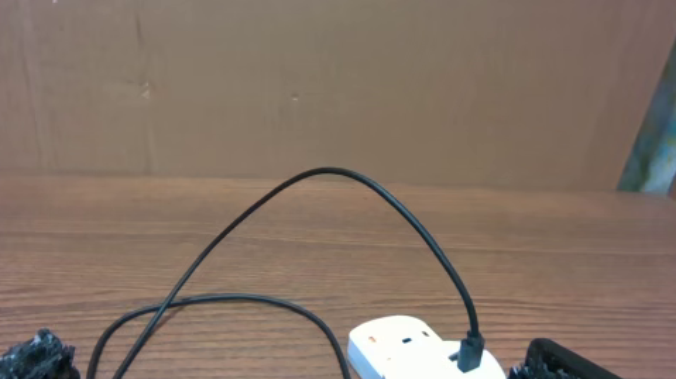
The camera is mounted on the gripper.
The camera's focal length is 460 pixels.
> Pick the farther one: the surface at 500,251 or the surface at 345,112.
the surface at 345,112
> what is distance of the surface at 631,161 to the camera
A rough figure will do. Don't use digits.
twenty-six inches
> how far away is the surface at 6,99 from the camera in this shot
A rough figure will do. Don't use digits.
twenty-two inches
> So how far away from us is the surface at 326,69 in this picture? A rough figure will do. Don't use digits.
twenty-three inches
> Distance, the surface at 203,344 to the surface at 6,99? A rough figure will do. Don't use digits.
eighteen inches
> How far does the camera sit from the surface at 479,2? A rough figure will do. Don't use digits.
twenty-two inches
